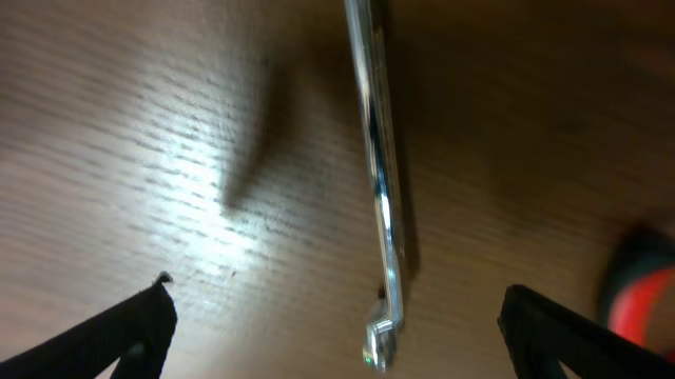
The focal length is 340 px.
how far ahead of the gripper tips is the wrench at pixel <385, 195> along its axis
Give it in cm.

Close to 2.9 centimetres.

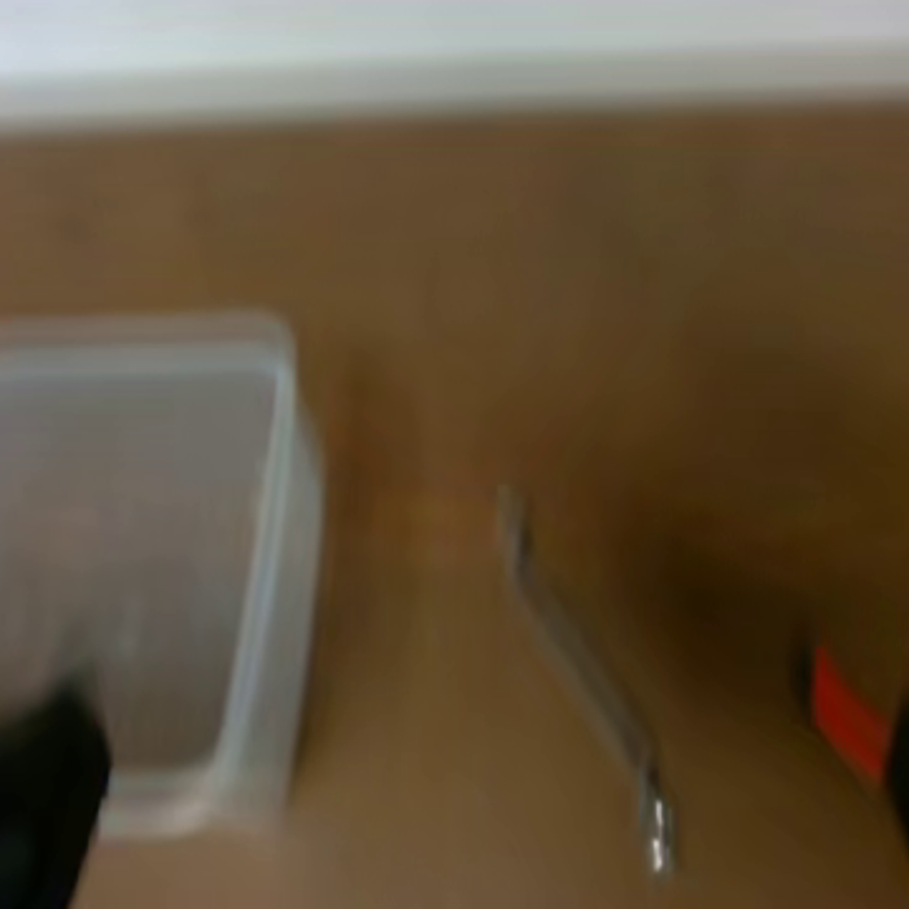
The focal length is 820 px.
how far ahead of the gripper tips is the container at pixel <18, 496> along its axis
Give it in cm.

Close to 30.0 centimetres.

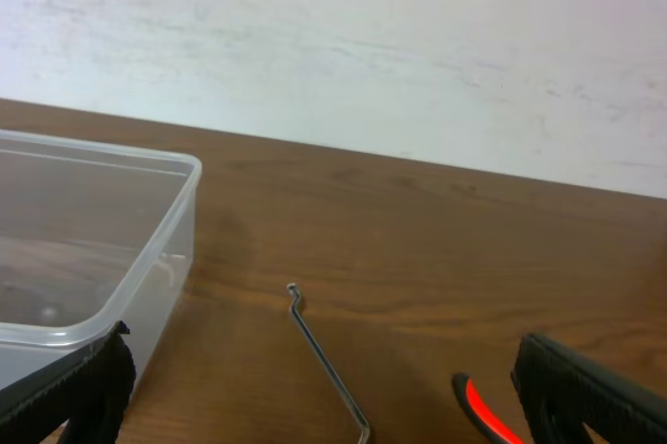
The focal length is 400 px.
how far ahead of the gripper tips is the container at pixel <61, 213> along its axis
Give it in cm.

Close to 24.0 centimetres.

